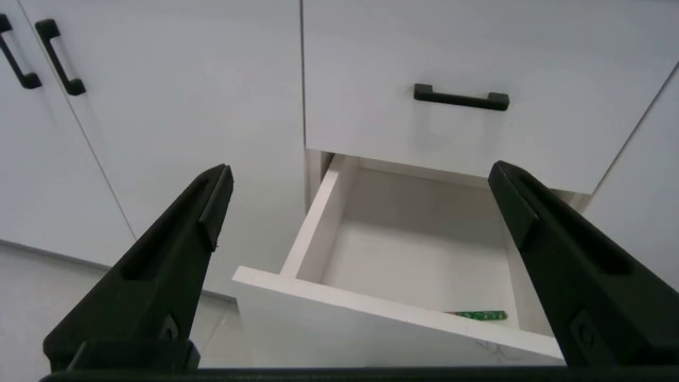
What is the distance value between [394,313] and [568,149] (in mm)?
289

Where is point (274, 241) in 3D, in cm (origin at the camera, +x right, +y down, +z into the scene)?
(-10.9, 7.6, 61.0)

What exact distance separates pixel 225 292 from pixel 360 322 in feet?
1.654

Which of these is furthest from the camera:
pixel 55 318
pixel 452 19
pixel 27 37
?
pixel 55 318

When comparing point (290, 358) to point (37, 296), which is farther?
point (37, 296)

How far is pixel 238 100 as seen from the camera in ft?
1.515

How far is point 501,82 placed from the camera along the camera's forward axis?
37.6 cm

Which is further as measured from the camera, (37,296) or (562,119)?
(37,296)

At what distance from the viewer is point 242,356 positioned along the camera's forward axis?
774 millimetres

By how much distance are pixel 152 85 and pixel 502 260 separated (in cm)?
59.0

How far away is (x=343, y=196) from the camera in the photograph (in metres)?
0.578

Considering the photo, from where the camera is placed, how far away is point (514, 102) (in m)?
0.387

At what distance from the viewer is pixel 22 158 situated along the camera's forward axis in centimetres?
64.4

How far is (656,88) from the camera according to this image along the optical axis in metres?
0.348

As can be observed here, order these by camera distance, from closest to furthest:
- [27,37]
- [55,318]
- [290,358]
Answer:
[290,358] → [27,37] → [55,318]

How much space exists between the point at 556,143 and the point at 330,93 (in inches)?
10.71

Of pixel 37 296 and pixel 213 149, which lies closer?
pixel 213 149

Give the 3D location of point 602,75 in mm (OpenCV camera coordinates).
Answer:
(270, -124, 352)

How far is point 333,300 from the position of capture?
314 mm

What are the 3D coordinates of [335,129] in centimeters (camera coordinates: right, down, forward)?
(-0.1, -8.8, 45.6)

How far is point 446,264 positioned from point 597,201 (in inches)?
8.74

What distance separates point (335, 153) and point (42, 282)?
34.16 inches

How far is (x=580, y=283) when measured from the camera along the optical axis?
84mm
